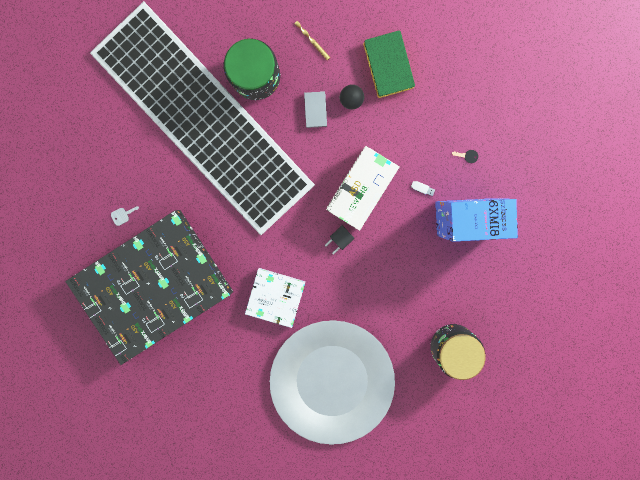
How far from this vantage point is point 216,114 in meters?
1.466

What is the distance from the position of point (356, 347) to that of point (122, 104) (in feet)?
1.950

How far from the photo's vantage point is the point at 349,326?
1.487 m

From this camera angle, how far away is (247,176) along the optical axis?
4.830 feet

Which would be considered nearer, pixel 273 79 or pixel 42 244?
pixel 273 79

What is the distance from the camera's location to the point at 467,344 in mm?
1396

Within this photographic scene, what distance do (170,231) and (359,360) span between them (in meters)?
0.403

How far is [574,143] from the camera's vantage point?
58.49 inches

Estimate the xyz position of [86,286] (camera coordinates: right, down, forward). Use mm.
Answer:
(-398, 79, 1439)

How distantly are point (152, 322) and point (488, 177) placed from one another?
637mm

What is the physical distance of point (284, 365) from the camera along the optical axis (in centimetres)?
149.5

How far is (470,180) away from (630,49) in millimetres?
360

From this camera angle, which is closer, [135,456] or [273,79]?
[273,79]

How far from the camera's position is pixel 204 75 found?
1.463 m

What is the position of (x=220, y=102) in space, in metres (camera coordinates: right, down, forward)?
(-0.173, -0.239, 1.468)

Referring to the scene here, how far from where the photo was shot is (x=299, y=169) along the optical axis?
147.5 centimetres
